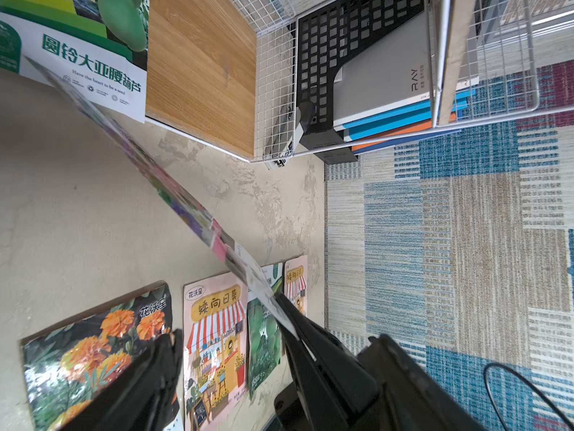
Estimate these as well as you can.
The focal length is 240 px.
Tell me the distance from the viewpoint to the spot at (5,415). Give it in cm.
About 14.5 cm.
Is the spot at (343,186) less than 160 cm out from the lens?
yes
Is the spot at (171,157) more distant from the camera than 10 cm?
yes
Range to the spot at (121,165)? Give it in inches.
8.2 in or so.
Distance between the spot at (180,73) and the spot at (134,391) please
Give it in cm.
About 27.3 cm, straight-line.
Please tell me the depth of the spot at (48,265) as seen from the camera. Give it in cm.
It's about 16.3 cm away.
